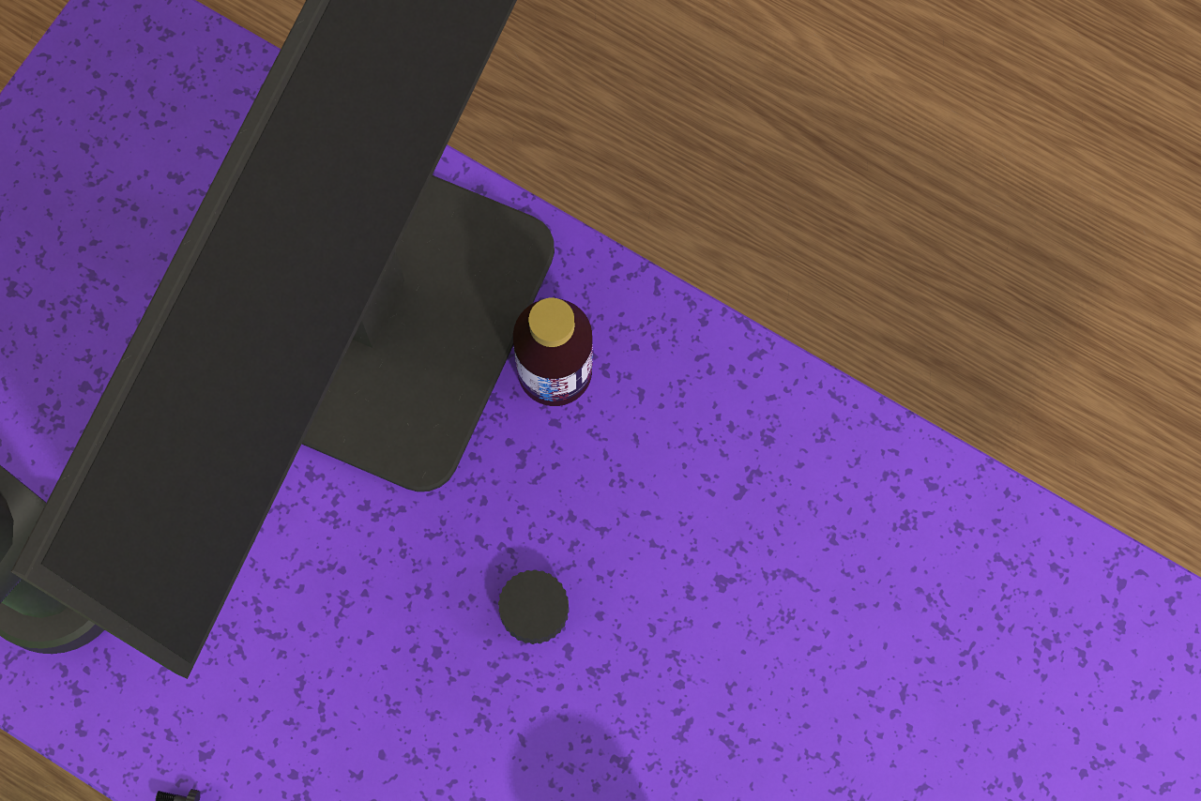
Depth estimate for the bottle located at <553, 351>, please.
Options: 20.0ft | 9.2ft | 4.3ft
4.3ft
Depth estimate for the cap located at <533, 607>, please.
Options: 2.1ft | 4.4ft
4.4ft
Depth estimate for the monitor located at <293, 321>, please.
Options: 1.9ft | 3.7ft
3.7ft
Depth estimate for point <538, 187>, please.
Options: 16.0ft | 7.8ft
7.8ft
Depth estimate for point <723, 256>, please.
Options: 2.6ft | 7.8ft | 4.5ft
7.8ft
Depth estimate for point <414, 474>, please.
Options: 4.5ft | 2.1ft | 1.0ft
4.5ft
